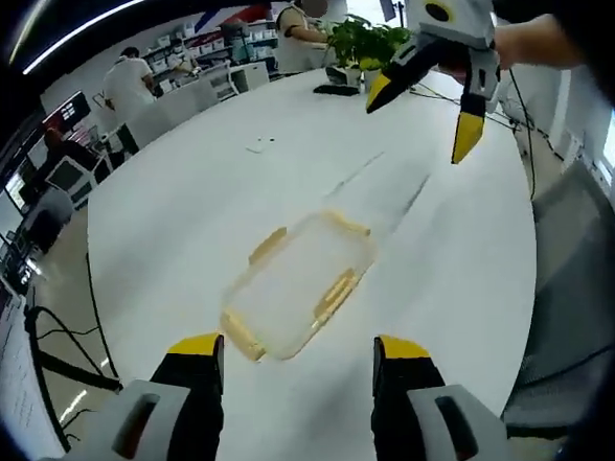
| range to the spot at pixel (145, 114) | 65.3 centimetres. |
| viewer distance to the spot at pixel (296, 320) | 21.5 centimetres. |
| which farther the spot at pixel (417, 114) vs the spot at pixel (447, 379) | The spot at pixel (417, 114). |
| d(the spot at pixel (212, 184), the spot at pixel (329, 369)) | 37.0 centimetres. |
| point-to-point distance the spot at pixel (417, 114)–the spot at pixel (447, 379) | 65.5 centimetres. |
